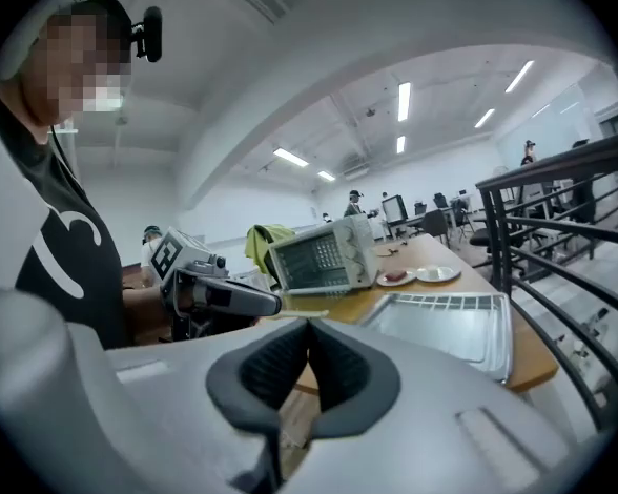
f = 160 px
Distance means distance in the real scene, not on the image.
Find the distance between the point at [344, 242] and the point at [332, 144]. 4.538 meters
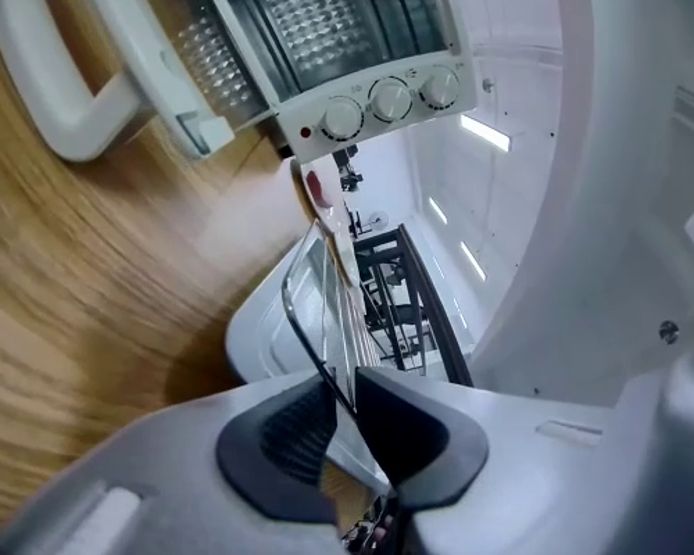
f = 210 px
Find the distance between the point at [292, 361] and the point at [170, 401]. 0.101 meters
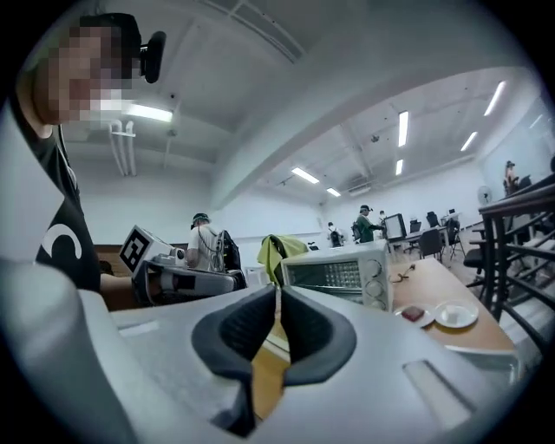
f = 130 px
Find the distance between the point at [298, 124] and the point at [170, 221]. 2.786 meters
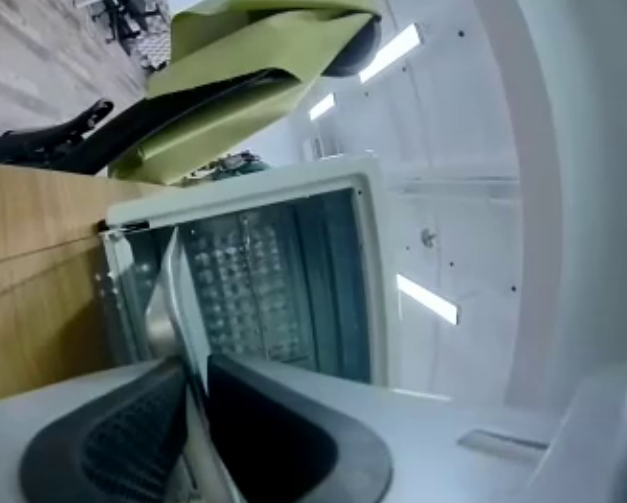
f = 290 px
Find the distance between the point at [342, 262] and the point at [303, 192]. 0.101 meters
